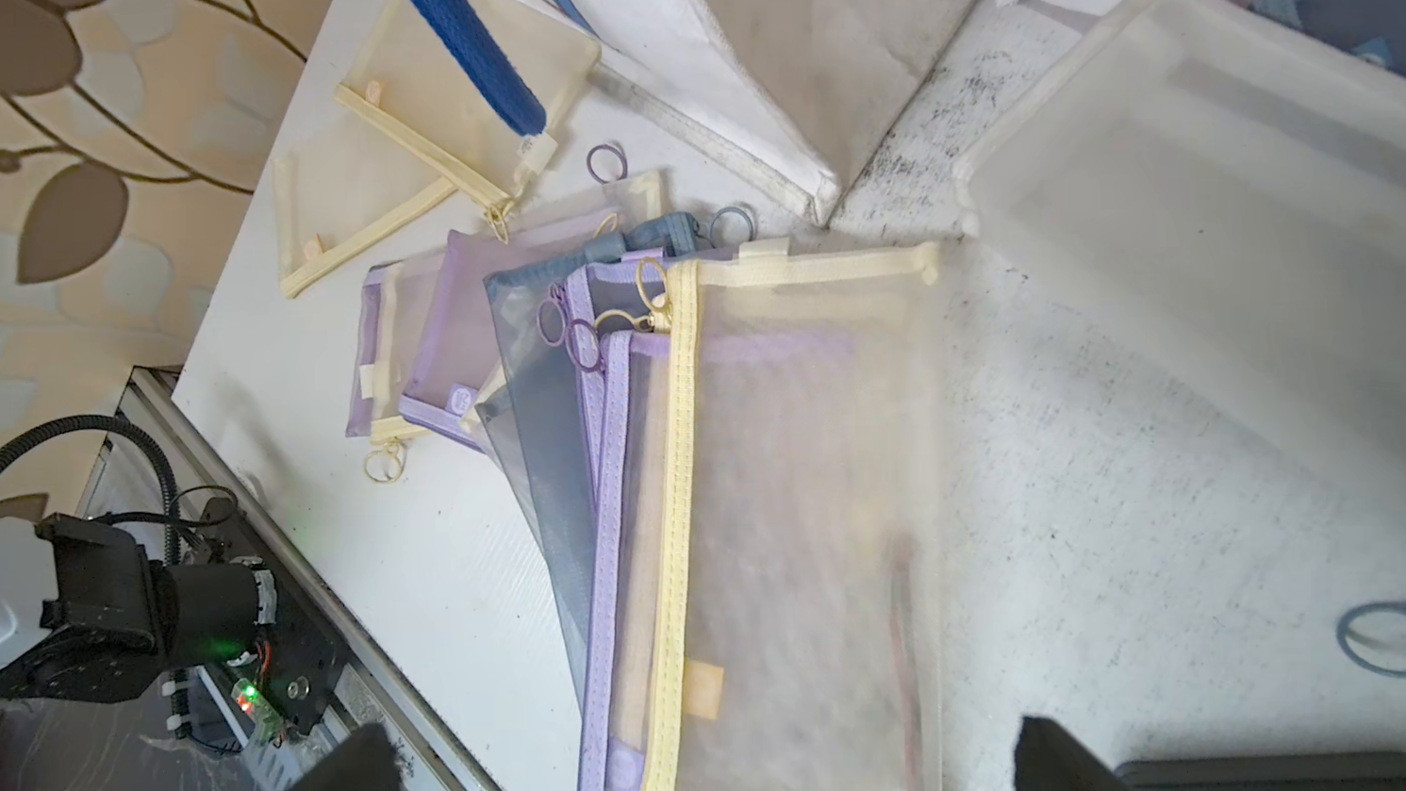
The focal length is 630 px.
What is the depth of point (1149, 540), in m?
0.235
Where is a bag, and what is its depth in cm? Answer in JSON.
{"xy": [793, 689], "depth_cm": 28.6}
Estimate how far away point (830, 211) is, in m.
0.309
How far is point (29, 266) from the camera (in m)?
0.563
